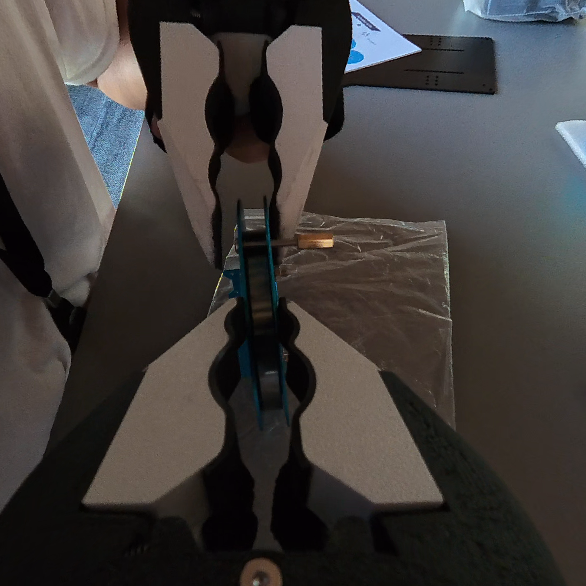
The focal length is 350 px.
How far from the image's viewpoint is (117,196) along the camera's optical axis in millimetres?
1531

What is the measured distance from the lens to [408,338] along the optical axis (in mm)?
251

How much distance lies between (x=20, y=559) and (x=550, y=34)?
69.5 centimetres

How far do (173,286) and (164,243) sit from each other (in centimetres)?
5.1

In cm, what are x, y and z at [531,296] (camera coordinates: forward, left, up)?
(27.3, -17.2, -0.7)

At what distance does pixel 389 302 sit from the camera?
270 mm

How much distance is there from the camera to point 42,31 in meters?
0.238

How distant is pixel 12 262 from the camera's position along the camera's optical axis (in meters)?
0.188

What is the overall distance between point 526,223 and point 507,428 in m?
0.184

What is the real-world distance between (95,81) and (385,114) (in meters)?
0.304

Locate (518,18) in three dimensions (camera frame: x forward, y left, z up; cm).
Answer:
(54.1, -28.9, 34.8)

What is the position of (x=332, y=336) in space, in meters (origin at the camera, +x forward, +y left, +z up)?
(0.110, -0.012, -0.015)

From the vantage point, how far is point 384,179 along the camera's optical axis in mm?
356

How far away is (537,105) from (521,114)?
0.026 meters

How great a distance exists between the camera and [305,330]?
0.369ft

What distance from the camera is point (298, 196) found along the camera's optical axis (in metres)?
0.163

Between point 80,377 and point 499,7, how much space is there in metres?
0.667

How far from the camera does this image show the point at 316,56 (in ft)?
0.555
